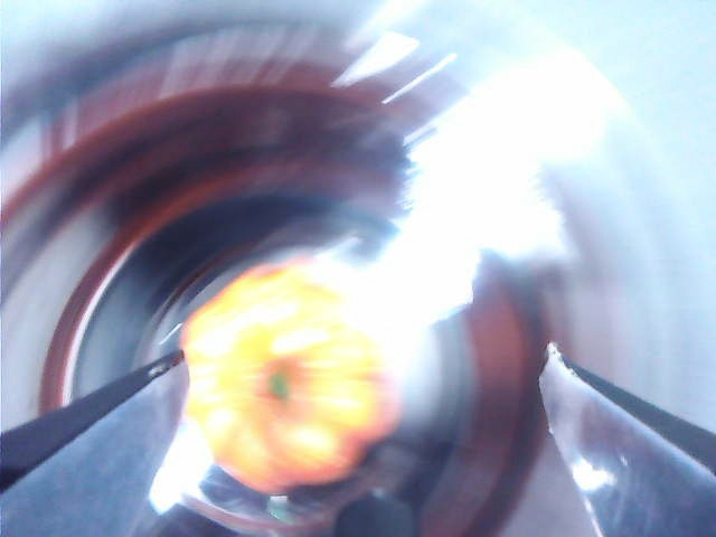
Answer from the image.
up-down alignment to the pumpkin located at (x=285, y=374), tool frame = 22 mm down
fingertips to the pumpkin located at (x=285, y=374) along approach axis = 29 mm
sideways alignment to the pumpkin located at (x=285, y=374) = 27 mm to the left
